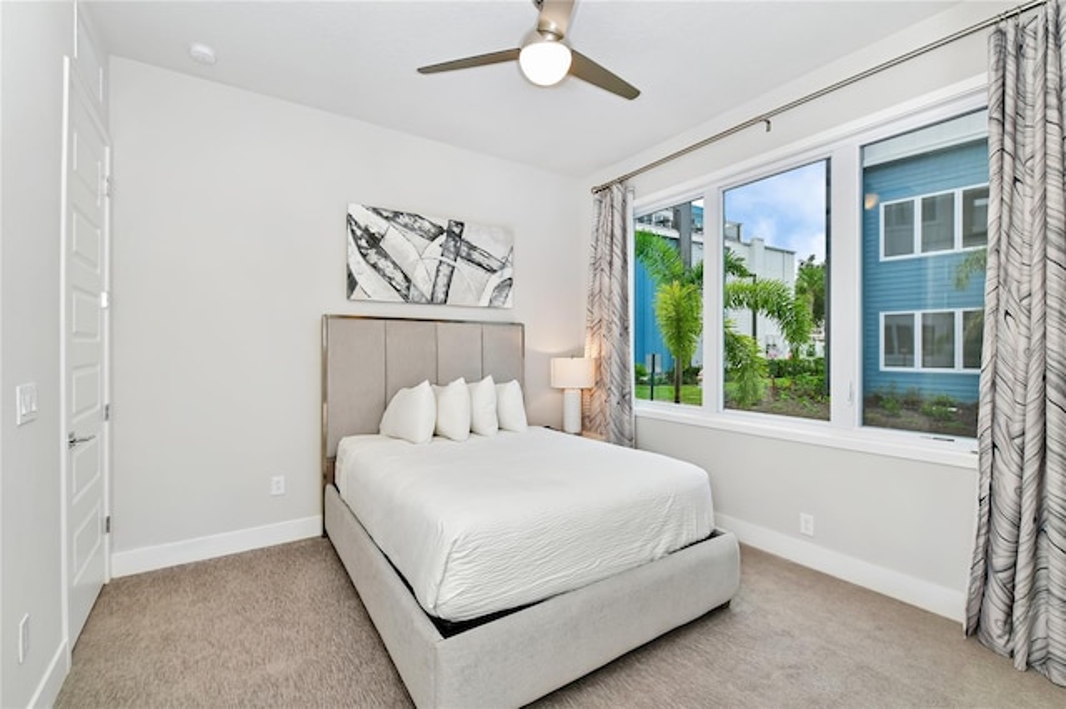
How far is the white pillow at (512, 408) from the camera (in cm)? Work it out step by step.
Edge pixels: (508, 381), (515, 432)
Physical size ≈ 36.9 cm
Size in pixels = √((515 − 508)² + (432 − 381)²) = 51 px
Focal length ≈ 480 px
Distance from the camera = focal length × physical size / size in pixels = 480 × 36.9 / 51 = 347.3 cm
